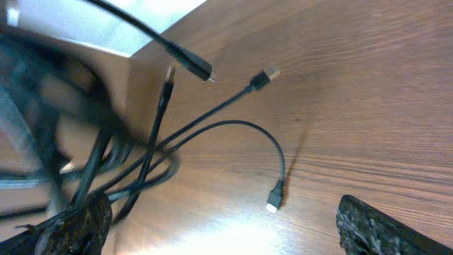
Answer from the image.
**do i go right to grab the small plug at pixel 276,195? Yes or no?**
Yes.

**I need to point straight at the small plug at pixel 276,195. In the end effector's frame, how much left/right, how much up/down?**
Right: 0.082 m; down: 0.183 m.

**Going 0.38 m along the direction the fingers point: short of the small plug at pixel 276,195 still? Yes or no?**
No.

